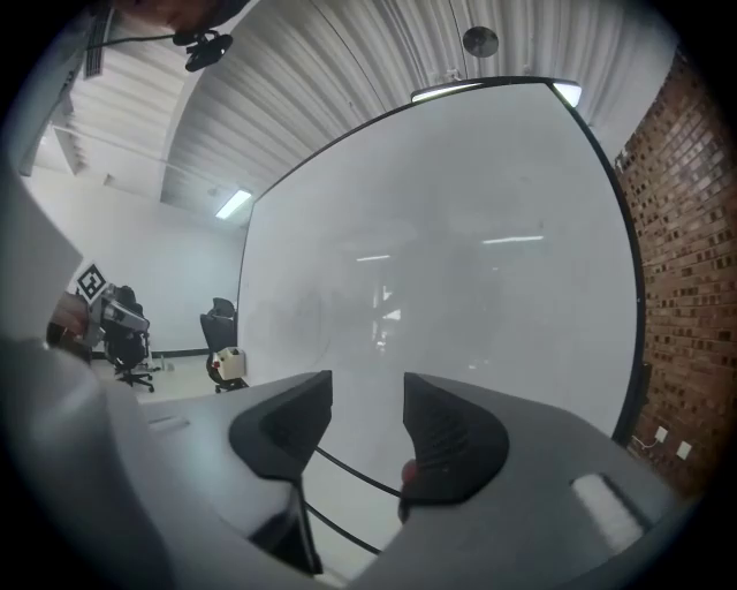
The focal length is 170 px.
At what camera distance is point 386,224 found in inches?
11.68

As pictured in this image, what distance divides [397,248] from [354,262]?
89 millimetres

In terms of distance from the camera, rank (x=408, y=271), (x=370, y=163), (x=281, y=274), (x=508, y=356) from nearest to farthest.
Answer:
1. (x=508, y=356)
2. (x=408, y=271)
3. (x=370, y=163)
4. (x=281, y=274)

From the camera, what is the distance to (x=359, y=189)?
34.1 centimetres

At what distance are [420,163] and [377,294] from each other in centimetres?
25.0

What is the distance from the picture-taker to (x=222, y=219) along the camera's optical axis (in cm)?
282.8

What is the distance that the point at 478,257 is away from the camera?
211 millimetres

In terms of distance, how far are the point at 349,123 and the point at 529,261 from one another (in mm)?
1922

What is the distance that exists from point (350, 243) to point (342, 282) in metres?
0.078

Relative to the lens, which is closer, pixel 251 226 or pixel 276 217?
pixel 276 217

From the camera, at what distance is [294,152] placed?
163.6 cm

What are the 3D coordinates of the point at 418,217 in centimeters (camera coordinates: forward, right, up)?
(26.5, 8.0, 11.1)

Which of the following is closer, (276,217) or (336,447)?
(336,447)

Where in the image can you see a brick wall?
[679, 289]

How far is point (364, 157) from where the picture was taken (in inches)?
13.72

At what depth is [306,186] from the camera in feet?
1.504

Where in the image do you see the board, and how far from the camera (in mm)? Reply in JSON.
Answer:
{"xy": [461, 255], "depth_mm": 224}

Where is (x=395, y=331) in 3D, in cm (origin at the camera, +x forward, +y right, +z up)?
(26.5, 4.2, -7.0)

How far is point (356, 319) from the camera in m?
0.307
